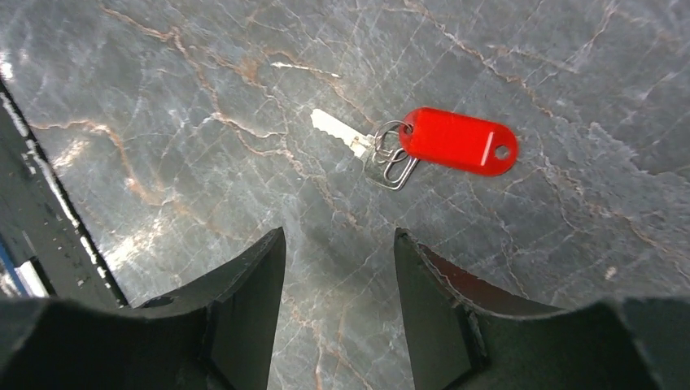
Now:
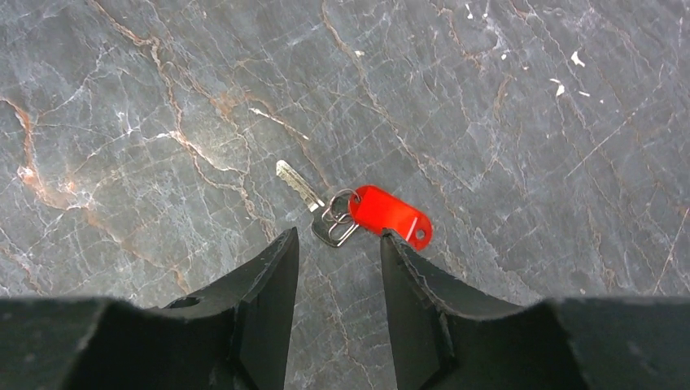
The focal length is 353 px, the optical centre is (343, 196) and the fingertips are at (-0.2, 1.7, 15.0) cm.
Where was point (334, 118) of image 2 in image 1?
[361, 40]
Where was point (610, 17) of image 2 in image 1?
out of view
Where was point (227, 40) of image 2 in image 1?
[232, 0]
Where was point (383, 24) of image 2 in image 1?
out of view
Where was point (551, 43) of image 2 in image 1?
out of view
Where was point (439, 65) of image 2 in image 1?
out of view
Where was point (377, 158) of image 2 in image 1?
[424, 71]
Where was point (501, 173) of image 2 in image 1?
[627, 29]
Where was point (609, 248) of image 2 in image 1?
out of view
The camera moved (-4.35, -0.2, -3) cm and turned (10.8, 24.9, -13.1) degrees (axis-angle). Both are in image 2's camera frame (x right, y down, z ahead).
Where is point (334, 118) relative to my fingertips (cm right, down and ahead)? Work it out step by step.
Same point in image 1: (361, 40)
Lens distortion: small
With the camera's turn undone = (361, 40) rotated by (-10.8, -24.9, 13.1) degrees = (234, 99)
Shift in x = 234 - 334 = -100 px
Pixels from centre = 234 - 343 = -109 px
Depth = (focal length × move right - pixels from centre × move ahead) / shift = (353 × (-4.35) - (-109) × (-3)) / (-100) = (-1535.55 - 327) / (-100) = -1862.55 / (-100) = 18.6 cm
Right of the camera = (x - centre x) × depth / focal length = (334 - 343) × 18.6 / 353 = -0.5 cm
Down from the camera = (y - centre y) × depth / focal length = (118 - 196) × 18.6 / 353 = -4.1 cm
Offset = (right, down, depth) - fingertips = (-0.5, -4.1, 18.6) - (-0.2, 1.7, 15.0) = (-0.3, -5.8, 3.6) cm
Between the fingers? no
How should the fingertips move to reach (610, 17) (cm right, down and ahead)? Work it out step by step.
Same point in image 1: out of view, so can't triangulate
Depth ≈ 22.7 cm
Right of the camera ≈ 17.4 cm
Down from the camera ≈ -11.6 cm
Offset = (right, down, depth) - fingertips = (17.4, -11.6, 22.7) - (-0.2, 1.7, 15.0) = (17.6, -13.3, 7.7) cm
Between the fingers? no
